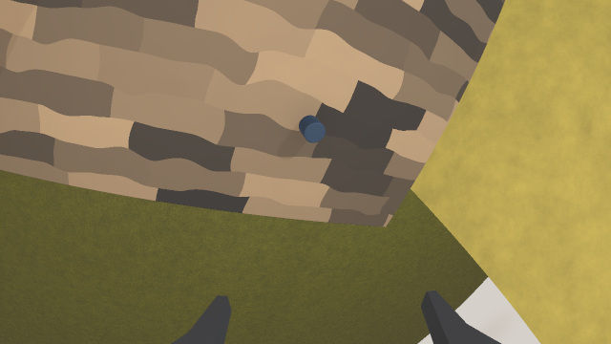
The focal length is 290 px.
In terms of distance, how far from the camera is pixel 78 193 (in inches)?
43.53

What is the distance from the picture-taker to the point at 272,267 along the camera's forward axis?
1818 millimetres

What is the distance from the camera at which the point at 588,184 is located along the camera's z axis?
0.371m

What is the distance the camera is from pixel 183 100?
0.303m

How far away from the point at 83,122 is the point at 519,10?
959 mm

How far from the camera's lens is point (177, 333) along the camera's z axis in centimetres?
199.2

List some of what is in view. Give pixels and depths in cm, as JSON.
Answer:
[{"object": "cylinder", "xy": [311, 129], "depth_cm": 34.6}]

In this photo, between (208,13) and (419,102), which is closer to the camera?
(208,13)

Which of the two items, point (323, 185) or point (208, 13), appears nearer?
point (208, 13)

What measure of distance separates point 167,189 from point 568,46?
33.78 inches

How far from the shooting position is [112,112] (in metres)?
0.277

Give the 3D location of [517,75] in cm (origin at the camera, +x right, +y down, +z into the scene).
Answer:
(53.1, -24.2, 54.5)

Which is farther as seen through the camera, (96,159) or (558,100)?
(558,100)

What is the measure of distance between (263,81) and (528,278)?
0.647 meters

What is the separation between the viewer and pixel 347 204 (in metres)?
0.480

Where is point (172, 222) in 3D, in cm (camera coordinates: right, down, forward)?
(-70.4, 26.5, 137.9)

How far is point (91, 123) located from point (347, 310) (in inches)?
109.18

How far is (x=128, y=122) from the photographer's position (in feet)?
0.957
